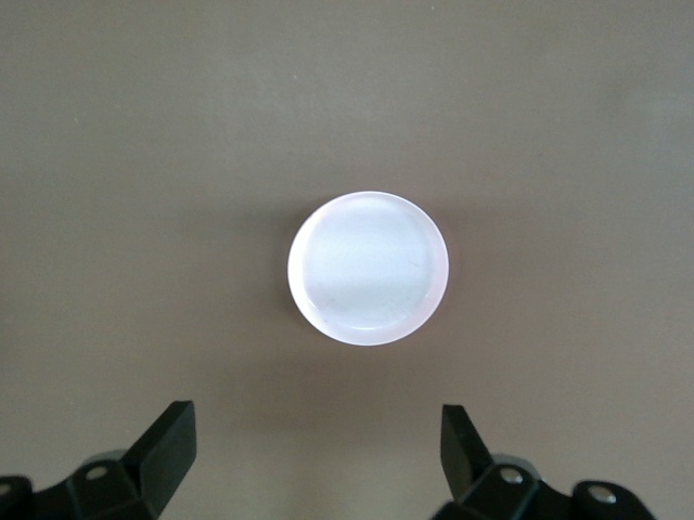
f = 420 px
How far does the camera sit from pixel x=493, y=347, in m? Around 0.535 metres.
How far from the camera would you say pixel x=283, y=150 is, in m? About 0.468 metres.
Estimate how far from the lens pixel x=472, y=248 is. (Unit: m) Estimated at 0.503 metres.
Could you estimate how far pixel x=598, y=365 is from the camera, in m? The camera is 0.546 metres from pixel x=598, y=365.
